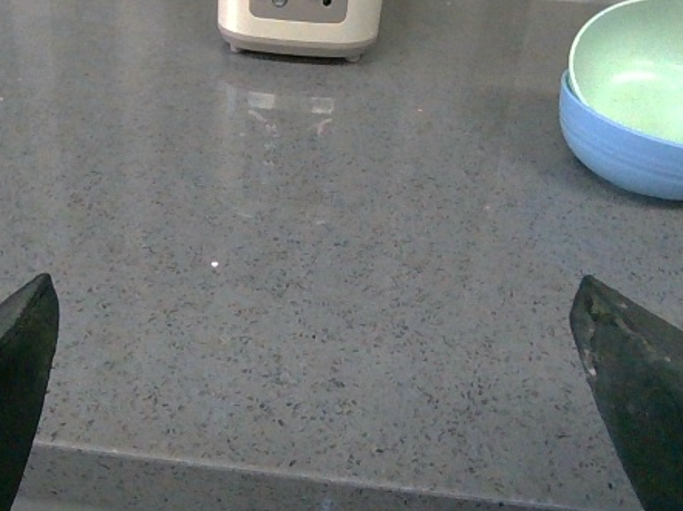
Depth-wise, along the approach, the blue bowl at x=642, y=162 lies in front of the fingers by 25 centimeters.
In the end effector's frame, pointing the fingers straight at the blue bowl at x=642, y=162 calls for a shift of 23 centimeters to the right and 11 centimeters down.
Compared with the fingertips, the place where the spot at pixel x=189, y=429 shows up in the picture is lower.
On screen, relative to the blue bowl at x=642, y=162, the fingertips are lower.
